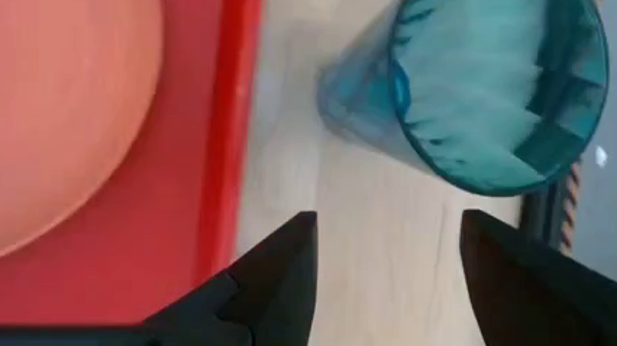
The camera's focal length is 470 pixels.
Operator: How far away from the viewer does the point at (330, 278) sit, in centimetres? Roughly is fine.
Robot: It's about 31 centimetres away.
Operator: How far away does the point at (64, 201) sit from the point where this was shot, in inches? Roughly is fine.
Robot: 10 inches, roughly.
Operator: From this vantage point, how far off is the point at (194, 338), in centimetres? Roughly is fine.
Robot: It's roughly 4 centimetres from the lens.
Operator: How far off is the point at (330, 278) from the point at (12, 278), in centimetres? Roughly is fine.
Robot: I'd say 18 centimetres.
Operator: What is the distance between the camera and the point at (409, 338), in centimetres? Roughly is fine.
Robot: The point at (409, 338) sits about 32 centimetres away.
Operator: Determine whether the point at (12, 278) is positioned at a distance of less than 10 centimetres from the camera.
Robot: no
